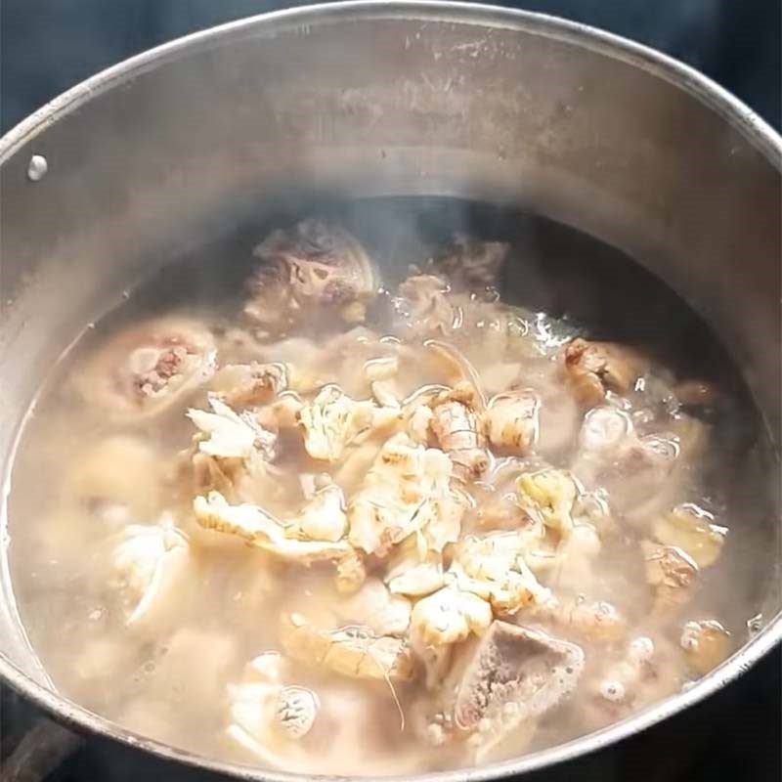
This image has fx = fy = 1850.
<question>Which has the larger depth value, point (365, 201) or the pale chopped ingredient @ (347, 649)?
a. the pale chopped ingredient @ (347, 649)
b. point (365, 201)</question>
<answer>b</answer>
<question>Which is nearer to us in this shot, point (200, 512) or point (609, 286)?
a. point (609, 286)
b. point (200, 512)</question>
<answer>b</answer>
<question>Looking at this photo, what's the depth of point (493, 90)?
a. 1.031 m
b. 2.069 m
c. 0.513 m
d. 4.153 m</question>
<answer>a</answer>
